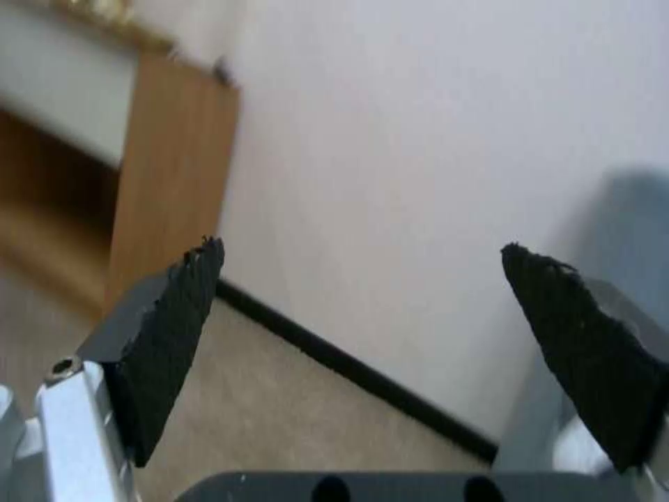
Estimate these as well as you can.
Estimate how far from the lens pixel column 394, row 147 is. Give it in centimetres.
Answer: roughly 79.9 centimeters
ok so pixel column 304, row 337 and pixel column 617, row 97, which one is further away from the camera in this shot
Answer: pixel column 304, row 337
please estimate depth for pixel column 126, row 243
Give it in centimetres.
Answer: roughly 65.3 centimeters
